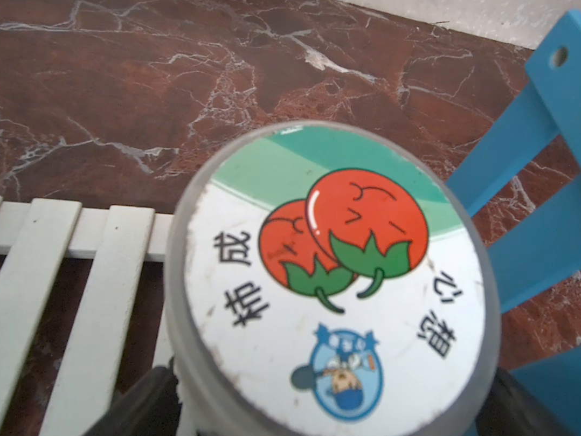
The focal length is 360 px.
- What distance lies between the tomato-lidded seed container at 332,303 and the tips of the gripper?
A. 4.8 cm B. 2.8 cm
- B
